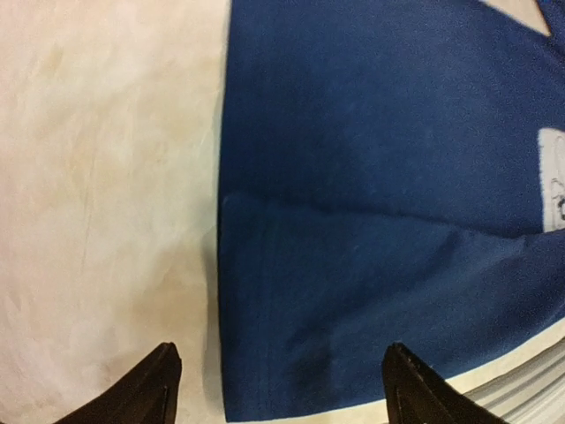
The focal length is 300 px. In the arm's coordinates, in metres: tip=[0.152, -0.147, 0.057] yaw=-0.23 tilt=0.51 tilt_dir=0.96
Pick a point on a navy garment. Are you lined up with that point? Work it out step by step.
Navy garment: at (381, 208)
Going straight down, the gripper lands at: (260, 318)
Error right in the image ≈ 0.066 m
Error up in the image ≈ 0.056 m
Image right, in the arm's axes = (cos(yaw), sin(yaw)) = (cos(-0.23), sin(-0.23)) = (0.974, -0.228)
Image up, in the arm's axes = (-sin(yaw), cos(yaw)) = (0.228, 0.974)
Move = error right × image right + error up × image up = 0.066 × (0.974, -0.228) + 0.056 × (0.228, 0.974) = (0.077, 0.039) m
Target = tip + move = (0.152, -0.147) + (0.077, 0.039) = (0.229, -0.108) m
Length of the move = √(0.077² + 0.039²) = 0.086 m
Lined up (within 0.02 m)? 0.086 ≥ 0.02, so no
